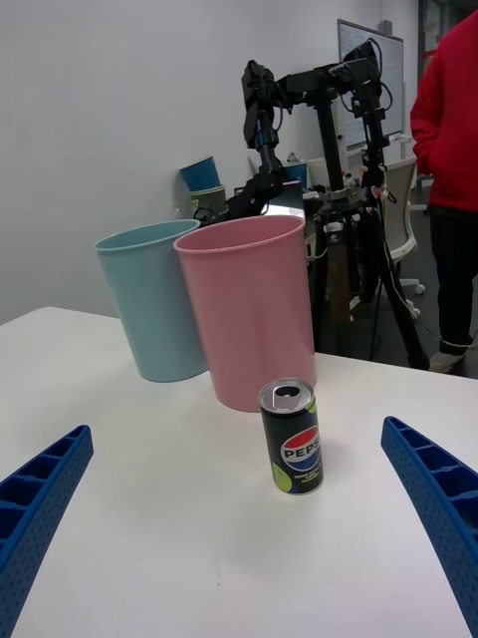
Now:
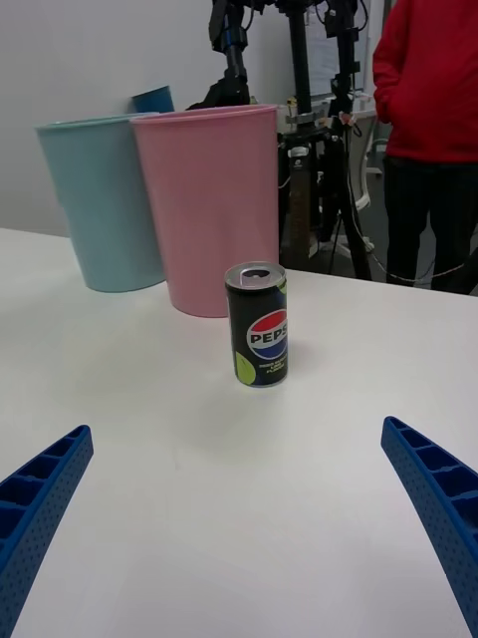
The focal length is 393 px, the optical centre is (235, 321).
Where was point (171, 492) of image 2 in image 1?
[213, 612]
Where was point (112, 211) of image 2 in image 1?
[160, 314]
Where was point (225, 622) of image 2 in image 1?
out of view
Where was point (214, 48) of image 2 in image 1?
[249, 146]
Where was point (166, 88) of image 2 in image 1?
[210, 159]
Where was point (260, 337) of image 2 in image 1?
[293, 452]
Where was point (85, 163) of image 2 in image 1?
[136, 277]
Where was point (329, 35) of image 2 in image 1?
[356, 116]
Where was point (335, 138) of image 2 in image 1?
[369, 209]
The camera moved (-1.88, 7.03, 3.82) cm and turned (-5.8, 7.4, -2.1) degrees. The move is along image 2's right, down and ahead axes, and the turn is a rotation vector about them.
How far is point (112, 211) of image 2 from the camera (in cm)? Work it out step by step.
In image 1: (160, 314)
Lens distortion: small
With the camera's turn undone = (160, 314) rotated by (5.8, -7.4, 2.1) degrees = (106, 269)
Parallax in y = 269 - 211 = 58 px
Pixels from centre = 269 - 321 = -52 px
Depth = (focal length * move down - pixels from centre * move ahead) / parallax = (393 * 7.03 - (-52) * 3.82) / 58 = (2762.79 - (-198.64)) / 58 = 2961.43 / 58 = 51.1 cm
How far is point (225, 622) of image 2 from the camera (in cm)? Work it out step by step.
In image 1: out of view, so can't triangulate
Estimated depth ≈ 20.2 cm
